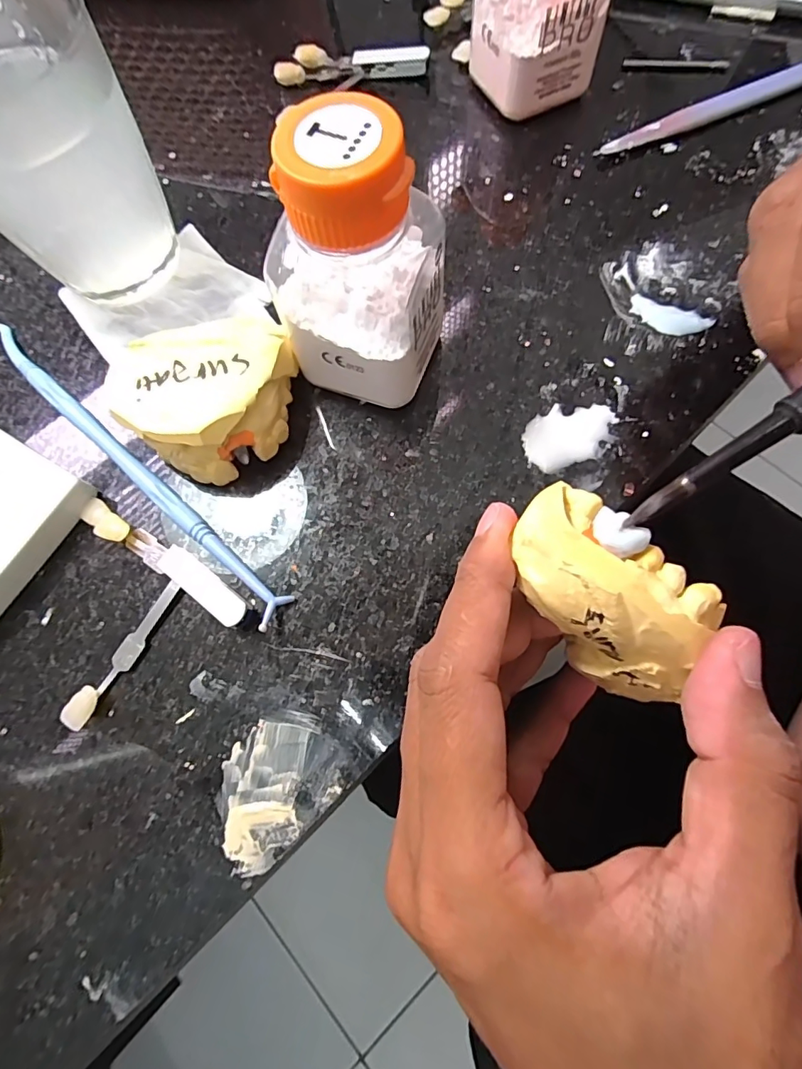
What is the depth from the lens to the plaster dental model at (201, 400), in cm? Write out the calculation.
Edges: (106, 400), (292, 400)
Real span across the line of sight ~ 5.9 cm
Span in the image = 292 - 106 = 186 px
Focal length ~ 490 px
Depth = focal length * real span / span in the image = 490 * 5.9 / 186 = 15.5 cm
